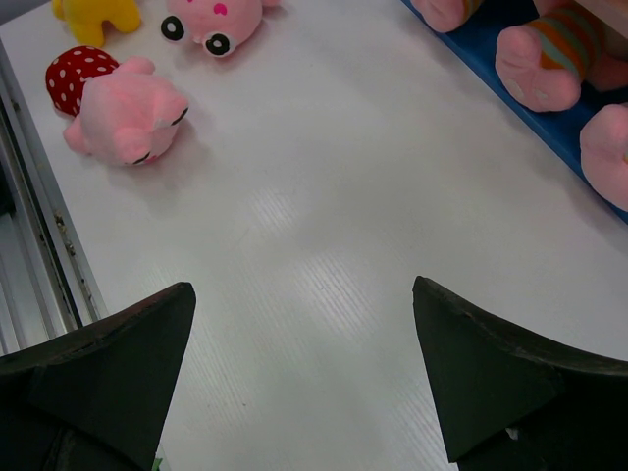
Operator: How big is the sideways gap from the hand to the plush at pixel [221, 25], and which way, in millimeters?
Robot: Looks like 107 mm to the left.
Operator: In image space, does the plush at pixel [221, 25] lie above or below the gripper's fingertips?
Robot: The plush at pixel [221, 25] appears above the gripper's fingertips in the picture.
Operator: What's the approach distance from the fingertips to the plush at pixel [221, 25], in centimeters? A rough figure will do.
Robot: 41 cm from the fingertips.
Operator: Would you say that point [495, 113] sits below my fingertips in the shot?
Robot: No.
